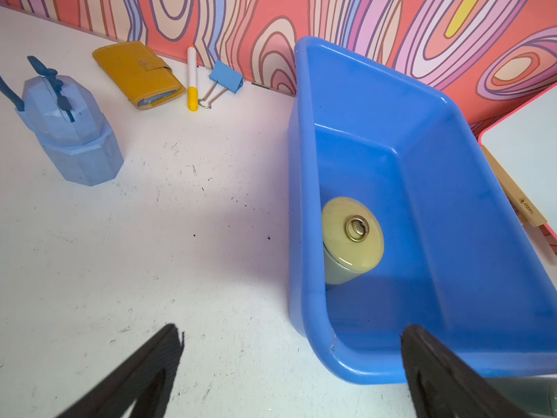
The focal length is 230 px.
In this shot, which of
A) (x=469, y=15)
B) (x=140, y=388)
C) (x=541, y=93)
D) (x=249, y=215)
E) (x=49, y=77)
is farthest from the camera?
(x=541, y=93)

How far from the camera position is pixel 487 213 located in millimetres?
310

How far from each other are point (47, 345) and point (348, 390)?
28.6 cm

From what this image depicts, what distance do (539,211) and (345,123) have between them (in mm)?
454

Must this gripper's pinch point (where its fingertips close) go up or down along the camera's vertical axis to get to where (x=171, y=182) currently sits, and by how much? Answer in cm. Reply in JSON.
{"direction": "up", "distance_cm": 8.2}

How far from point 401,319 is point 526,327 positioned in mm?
130

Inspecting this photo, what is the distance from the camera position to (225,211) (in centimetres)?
31.0

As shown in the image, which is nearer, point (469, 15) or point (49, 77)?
point (49, 77)

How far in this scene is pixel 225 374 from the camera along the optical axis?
0.761 ft

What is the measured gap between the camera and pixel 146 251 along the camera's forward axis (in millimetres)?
261

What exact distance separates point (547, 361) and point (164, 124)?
1.624ft

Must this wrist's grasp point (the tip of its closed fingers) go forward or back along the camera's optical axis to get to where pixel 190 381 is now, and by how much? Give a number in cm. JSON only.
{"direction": "forward", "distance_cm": 12.7}

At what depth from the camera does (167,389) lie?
0.294ft

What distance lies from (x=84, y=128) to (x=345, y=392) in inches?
14.16

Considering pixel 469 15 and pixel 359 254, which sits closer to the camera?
pixel 359 254

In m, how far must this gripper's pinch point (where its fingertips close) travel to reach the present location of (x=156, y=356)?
0.049

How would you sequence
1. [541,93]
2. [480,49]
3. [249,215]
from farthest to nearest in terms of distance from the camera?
[541,93], [480,49], [249,215]

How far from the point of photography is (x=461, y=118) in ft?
1.232

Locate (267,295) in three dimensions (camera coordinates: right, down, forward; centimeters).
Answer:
(-1.2, 9.5, 27.7)

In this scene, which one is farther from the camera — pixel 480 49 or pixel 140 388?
pixel 480 49

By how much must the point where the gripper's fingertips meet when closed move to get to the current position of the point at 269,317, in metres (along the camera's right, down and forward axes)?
(-0.015, 0.066, 0.171)

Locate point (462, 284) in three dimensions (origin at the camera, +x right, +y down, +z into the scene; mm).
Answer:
(267, 101, 324)

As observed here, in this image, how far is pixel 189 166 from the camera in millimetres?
324

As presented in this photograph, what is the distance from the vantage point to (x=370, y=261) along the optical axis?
230mm

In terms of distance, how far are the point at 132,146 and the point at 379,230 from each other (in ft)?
1.054

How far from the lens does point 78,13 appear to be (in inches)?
15.07

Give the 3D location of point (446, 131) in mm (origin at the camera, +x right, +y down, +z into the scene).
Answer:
(294, -127, 389)
